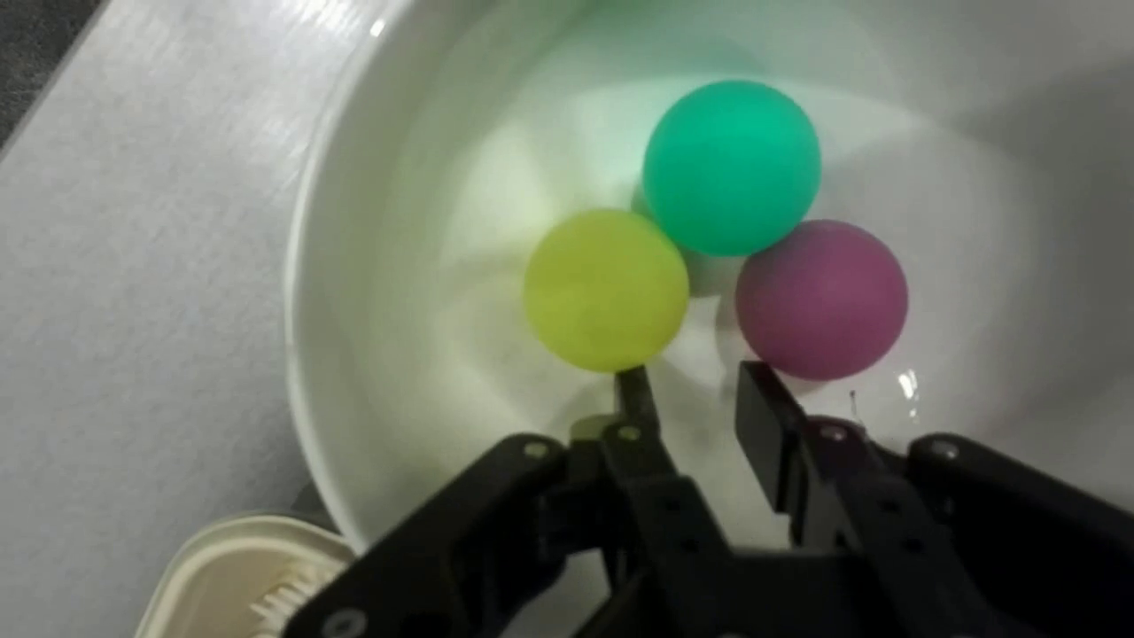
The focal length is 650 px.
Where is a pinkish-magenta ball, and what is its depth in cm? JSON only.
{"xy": [820, 286], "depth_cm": 13.7}
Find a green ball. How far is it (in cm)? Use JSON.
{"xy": [733, 162], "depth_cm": 12.9}
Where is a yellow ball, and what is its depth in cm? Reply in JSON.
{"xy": [608, 277], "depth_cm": 14.8}
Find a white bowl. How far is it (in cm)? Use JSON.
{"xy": [506, 94], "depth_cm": 14.7}
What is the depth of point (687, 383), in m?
0.18
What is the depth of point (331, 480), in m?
0.12
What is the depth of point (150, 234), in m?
0.18
